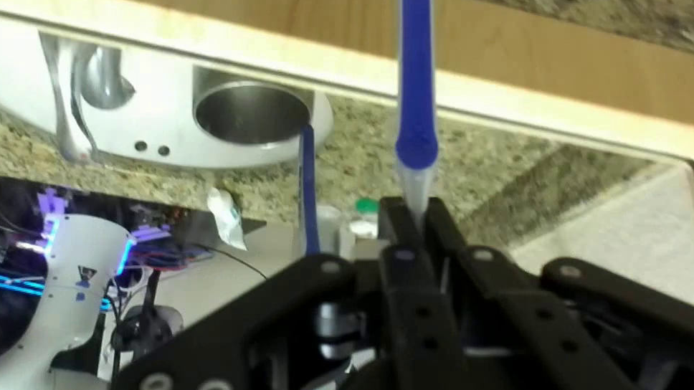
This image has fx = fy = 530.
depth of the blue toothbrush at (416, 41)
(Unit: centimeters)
~16.1 cm.
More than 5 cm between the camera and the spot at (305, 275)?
Yes.
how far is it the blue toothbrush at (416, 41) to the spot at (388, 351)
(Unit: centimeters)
~9.8 cm.
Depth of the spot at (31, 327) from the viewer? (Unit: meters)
~0.894 m.
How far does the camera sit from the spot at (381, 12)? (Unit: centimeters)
~25.1 cm.
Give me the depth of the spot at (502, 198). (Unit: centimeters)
~62.4 cm.
